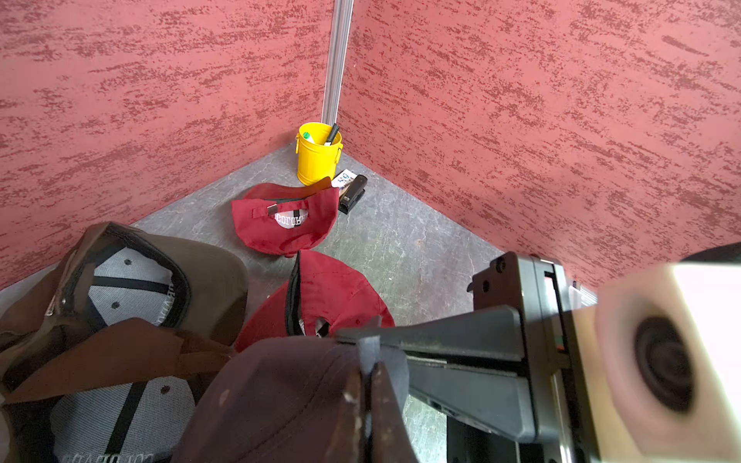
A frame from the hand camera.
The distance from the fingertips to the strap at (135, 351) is 26.2 centimeters.
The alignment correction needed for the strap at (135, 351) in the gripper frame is 21.3 centimeters left and 11.2 centimeters down.
